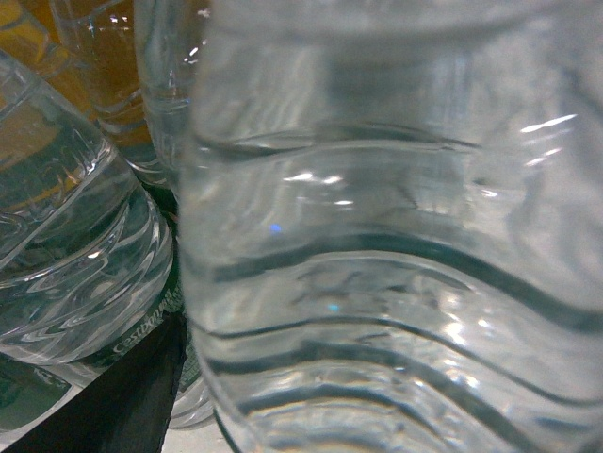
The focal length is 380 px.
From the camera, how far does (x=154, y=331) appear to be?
3.50 inches

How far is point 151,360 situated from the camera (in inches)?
3.20

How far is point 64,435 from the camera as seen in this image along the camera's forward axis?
62mm

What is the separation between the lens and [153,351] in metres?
0.083

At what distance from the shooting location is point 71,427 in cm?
6.3

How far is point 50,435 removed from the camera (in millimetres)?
62

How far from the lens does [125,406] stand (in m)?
0.072

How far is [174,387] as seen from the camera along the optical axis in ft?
0.312

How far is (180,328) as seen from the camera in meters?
0.099
